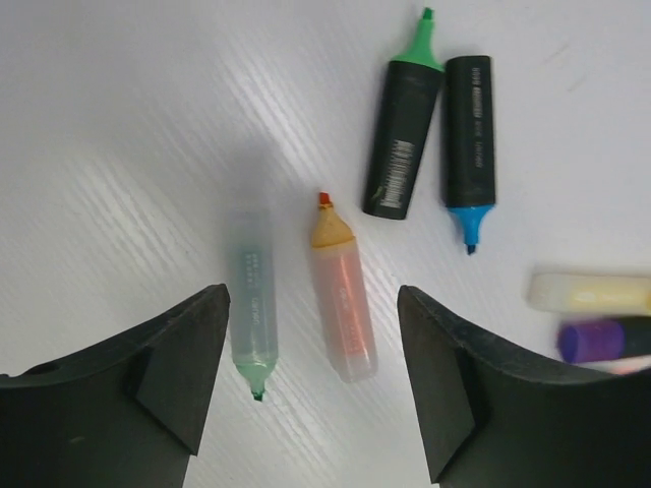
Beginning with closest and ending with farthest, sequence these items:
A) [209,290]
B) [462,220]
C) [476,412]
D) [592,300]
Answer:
[476,412] → [209,290] → [462,220] → [592,300]

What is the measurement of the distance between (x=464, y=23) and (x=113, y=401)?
21.3 centimetres

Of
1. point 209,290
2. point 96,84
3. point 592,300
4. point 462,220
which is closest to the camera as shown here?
point 209,290

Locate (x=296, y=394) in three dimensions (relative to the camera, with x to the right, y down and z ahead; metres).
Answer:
(-0.018, 0.081, 0.222)

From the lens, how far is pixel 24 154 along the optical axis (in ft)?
0.564

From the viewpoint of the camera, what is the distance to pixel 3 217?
6.92 inches

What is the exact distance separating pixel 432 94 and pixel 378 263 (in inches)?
3.47

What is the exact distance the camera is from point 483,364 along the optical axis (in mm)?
74

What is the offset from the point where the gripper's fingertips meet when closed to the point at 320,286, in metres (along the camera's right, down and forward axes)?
(0.002, 0.002, 0.054)

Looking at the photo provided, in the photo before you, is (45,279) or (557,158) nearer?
(45,279)

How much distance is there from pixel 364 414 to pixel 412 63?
0.190m

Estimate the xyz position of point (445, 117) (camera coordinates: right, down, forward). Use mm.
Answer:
(59, -67, 202)

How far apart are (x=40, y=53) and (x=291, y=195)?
0.397 ft

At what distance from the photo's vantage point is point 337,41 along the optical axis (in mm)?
185

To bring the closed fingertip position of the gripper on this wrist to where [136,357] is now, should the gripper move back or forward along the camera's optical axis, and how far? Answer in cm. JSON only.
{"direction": "back", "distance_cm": 6.7}

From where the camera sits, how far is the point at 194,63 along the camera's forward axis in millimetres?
176

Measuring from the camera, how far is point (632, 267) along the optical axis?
245mm

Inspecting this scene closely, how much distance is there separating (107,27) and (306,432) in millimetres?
224

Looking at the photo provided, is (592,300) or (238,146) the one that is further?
(592,300)

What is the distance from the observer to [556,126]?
0.215m

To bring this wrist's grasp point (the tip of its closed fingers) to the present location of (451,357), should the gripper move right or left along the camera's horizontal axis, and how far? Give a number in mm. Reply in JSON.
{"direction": "right", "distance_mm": 33}

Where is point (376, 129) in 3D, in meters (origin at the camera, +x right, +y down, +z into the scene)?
(0.024, -0.059, 0.195)

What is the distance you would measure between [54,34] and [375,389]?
23.2cm

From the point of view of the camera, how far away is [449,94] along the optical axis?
0.194 m

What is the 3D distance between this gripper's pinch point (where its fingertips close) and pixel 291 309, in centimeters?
6.5

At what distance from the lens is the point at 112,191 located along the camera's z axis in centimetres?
18.2

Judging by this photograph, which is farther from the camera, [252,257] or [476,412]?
[252,257]
